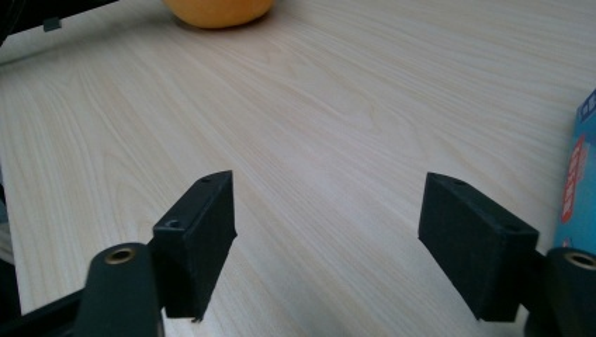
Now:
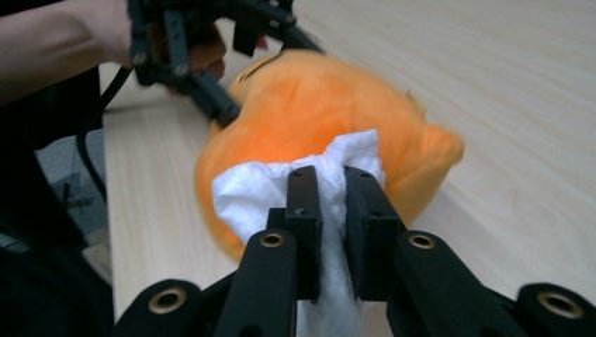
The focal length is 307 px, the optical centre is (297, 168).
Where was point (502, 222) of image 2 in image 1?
[361, 128]
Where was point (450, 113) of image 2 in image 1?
[328, 59]
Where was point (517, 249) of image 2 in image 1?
[371, 144]
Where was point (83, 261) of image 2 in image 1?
out of view
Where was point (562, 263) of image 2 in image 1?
[400, 148]
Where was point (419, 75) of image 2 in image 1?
[305, 34]
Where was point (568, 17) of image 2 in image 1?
out of view
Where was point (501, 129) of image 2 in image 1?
[366, 67]
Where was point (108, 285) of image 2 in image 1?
[12, 263]
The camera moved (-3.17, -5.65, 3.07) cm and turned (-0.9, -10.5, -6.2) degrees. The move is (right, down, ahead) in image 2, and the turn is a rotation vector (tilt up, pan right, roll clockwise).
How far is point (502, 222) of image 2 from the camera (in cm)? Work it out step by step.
Same point in image 1: (361, 128)
Lens distortion: small
Without the rotation = (361, 128) rotated by (0.9, 10.5, 6.2) degrees = (427, 131)
Disparity in y = 131 - 222 = -91 px
Pixels from centre = 131 - 168 = -37 px
Depth = (focal length · move down - pixels from centre · move ahead) / disparity = (307 · (-5.65) - (-37) · 3.07) / (-91) = (-1734.55 - (-113.59)) / (-91) = -1620.96 / (-91) = 17.8 cm
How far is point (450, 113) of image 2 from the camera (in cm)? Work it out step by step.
Same point in image 1: (328, 59)
Lens distortion: small
Without the rotation = (328, 59) rotated by (0.9, 10.5, 6.2) degrees = (399, 56)
Disparity in y = 56 - 113 = -57 px
Pixels from centre = 56 - 168 = -112 px
Depth = (focal length · move down - pixels from centre · move ahead) / disparity = (307 · (-5.65) - (-112) · 3.07) / (-57) = (-1734.55 - (-343.84)) / (-57) = -1390.71 / (-57) = 24.4 cm
